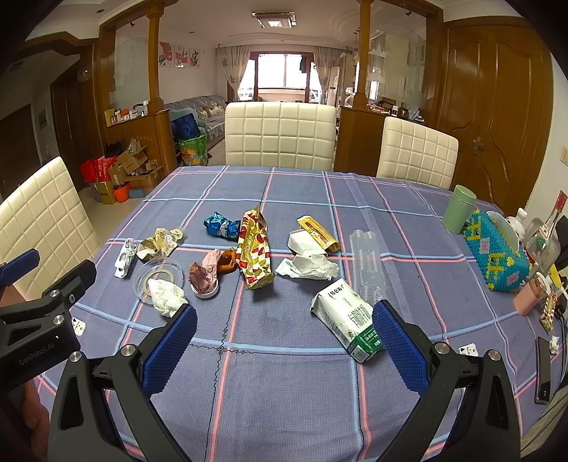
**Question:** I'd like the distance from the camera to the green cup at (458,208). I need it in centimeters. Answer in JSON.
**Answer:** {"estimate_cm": 40.2}

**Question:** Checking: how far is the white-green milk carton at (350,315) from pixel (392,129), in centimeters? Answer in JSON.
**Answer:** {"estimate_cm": 75.8}

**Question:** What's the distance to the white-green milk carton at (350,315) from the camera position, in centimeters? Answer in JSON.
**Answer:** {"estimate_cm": 23.3}

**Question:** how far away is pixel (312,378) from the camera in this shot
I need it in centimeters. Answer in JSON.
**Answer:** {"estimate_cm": 21.1}

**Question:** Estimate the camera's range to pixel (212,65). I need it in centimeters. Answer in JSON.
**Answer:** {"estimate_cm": 394.2}

